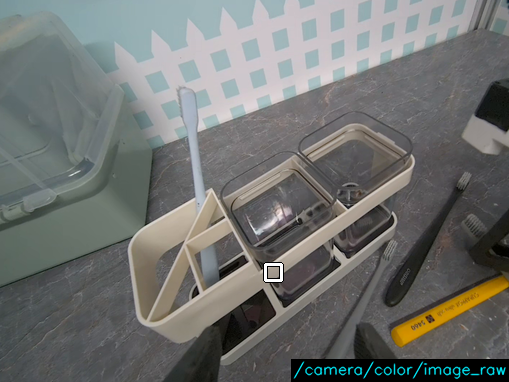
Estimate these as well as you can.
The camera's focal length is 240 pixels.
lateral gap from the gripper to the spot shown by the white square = Left: 0.008m
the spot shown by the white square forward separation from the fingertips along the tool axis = 0.065m
